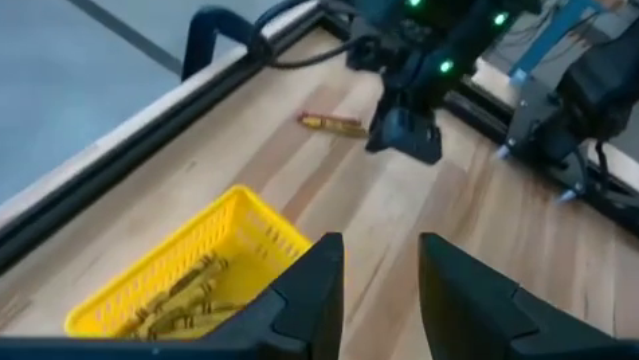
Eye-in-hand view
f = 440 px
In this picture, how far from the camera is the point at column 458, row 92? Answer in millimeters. 619mm.
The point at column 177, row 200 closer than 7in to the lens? No.
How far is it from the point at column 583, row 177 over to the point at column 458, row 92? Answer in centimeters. 20.6cm.
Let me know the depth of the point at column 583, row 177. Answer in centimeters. 56.4cm.
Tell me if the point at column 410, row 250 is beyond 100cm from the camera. No.
